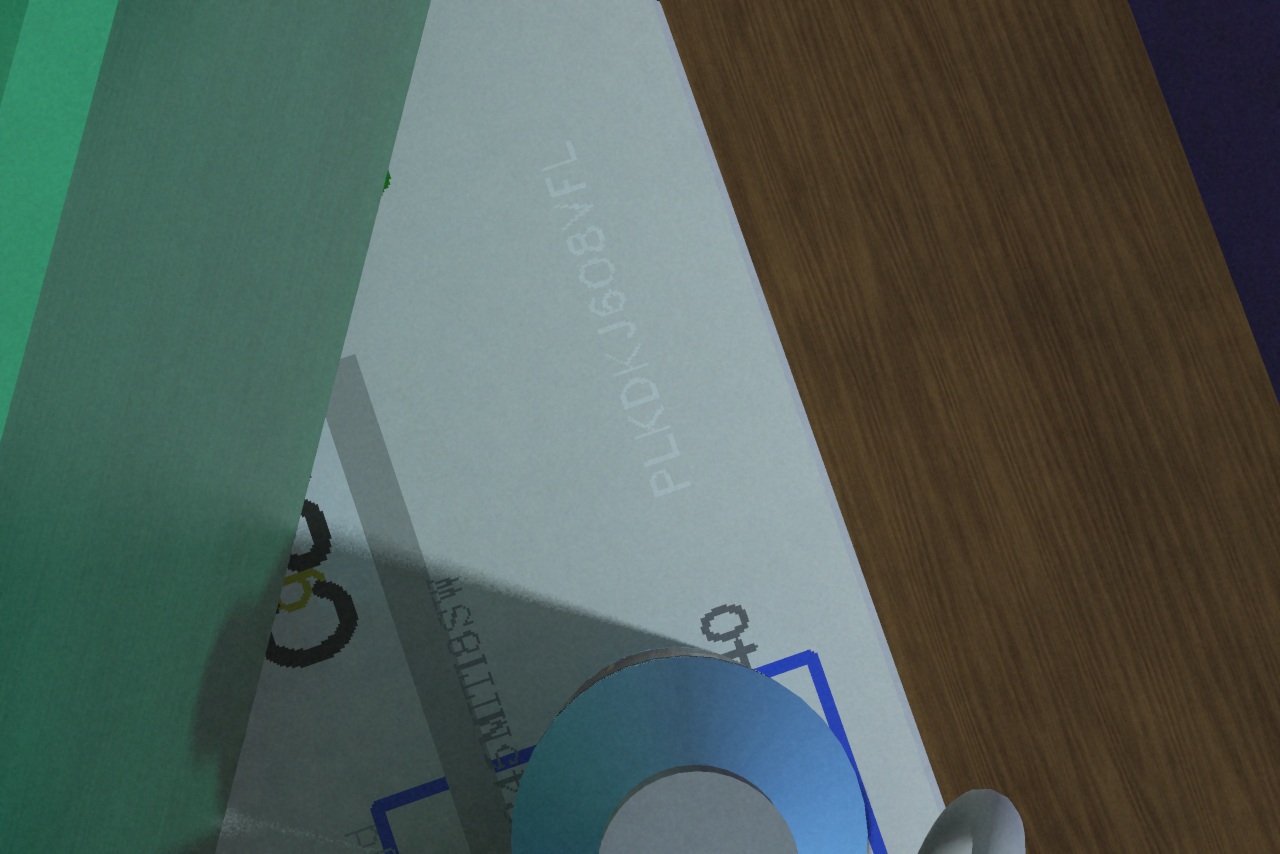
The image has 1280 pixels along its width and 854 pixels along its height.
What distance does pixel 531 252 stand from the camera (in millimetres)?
470

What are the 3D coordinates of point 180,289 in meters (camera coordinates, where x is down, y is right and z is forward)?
(-0.021, -0.070, 0.312)

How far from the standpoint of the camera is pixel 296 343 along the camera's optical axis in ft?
1.354

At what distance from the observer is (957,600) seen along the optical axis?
1.133 meters

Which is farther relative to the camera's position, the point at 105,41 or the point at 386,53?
the point at 386,53

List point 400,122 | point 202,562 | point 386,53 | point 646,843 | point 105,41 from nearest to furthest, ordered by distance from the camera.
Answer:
point 105,41
point 646,843
point 202,562
point 386,53
point 400,122

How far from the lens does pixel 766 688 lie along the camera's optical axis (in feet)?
1.137

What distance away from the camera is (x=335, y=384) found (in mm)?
467

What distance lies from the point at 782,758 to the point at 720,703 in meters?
0.014

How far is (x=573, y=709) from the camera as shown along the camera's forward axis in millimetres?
348

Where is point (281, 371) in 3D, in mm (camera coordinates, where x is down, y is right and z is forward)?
(-11, -71, 404)

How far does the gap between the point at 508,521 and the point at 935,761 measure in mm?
707

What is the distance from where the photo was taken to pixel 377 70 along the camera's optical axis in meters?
0.430

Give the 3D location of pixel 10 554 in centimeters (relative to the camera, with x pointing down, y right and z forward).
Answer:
(1.6, -8.0, 26.0)

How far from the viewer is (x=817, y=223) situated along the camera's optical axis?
115.2 cm

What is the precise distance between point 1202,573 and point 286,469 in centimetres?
80.4

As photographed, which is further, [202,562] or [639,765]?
[202,562]

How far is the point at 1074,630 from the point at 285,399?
0.791 metres

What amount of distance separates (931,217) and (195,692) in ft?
2.677

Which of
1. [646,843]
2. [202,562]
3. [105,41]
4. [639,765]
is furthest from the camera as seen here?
[202,562]

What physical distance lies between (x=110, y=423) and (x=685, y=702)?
0.105 meters

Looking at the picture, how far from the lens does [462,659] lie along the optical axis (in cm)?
46.2

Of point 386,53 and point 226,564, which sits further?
point 386,53
